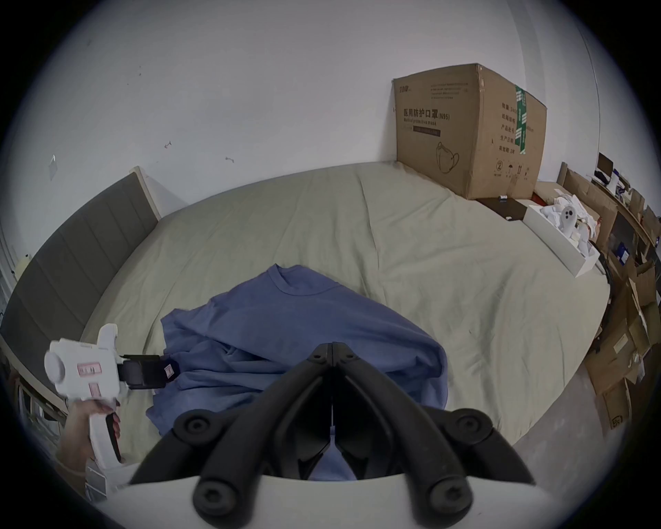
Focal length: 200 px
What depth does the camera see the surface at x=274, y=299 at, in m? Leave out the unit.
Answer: 0.307
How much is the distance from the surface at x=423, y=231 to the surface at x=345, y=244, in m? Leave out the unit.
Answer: 0.190
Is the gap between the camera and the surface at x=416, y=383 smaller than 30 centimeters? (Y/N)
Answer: Y
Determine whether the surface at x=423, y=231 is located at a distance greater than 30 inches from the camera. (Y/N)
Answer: N
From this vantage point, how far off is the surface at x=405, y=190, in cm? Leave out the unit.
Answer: 62.0
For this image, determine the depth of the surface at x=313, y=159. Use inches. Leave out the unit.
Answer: 37.1
